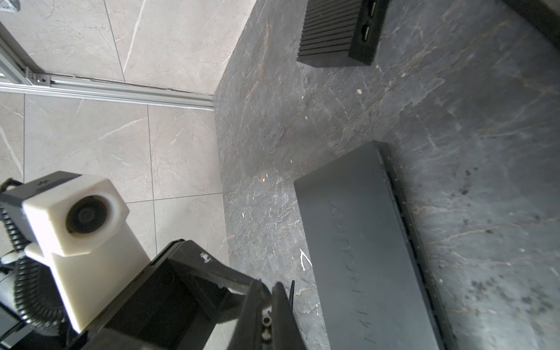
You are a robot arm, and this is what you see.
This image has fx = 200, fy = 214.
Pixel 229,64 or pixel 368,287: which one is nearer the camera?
pixel 368,287
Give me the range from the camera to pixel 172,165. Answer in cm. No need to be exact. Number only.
60
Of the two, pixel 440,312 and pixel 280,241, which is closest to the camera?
pixel 440,312
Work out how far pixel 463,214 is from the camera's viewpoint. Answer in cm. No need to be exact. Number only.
13
